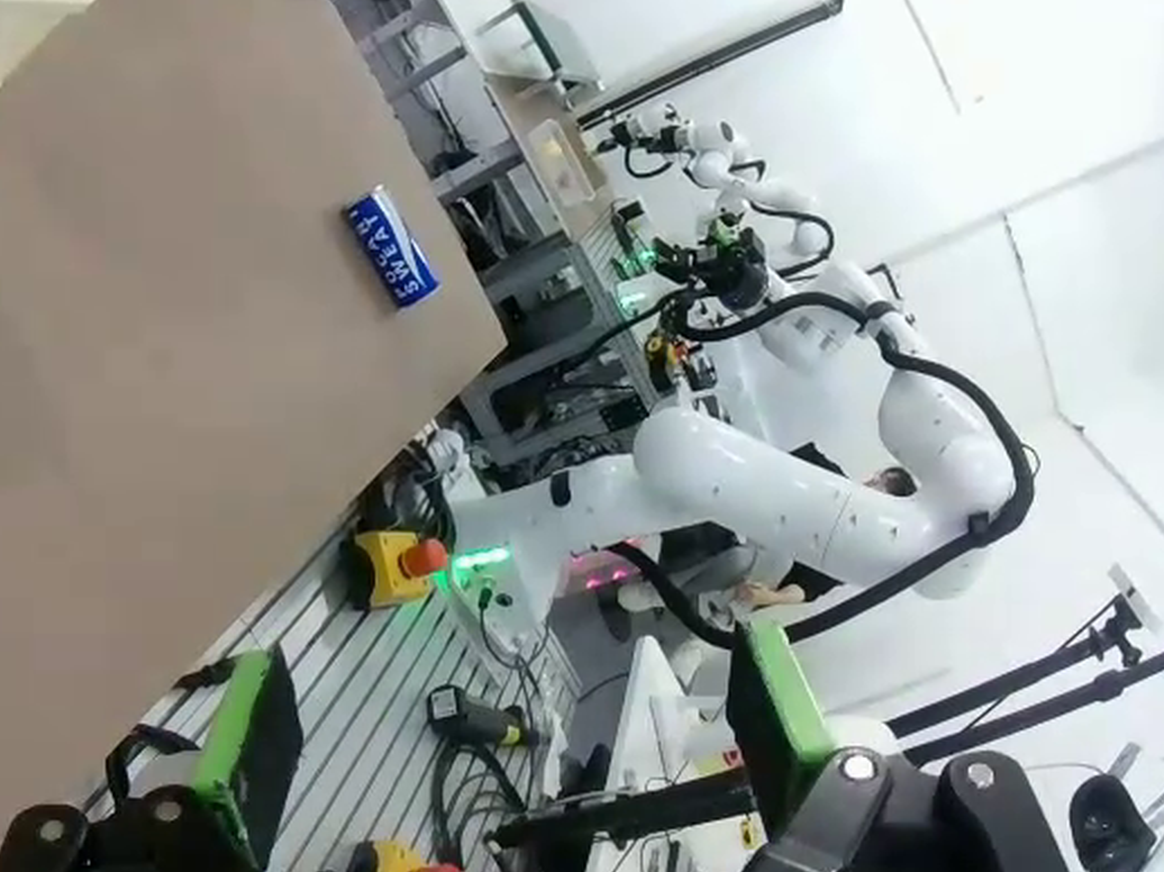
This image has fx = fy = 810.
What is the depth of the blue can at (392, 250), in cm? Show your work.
Real span ≈ 13.0 cm
Opposite edges: (362, 198), (420, 299)
Apparent span = sqrt((420 - 362)^2 + (299 - 198)^2) = 116 px
Distance from the camera = focal length * real span / apparent span = 810 * 13.0 / 116 = 90.8 cm
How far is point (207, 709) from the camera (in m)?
0.642
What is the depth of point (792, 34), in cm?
365.8
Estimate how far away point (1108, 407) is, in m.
3.664
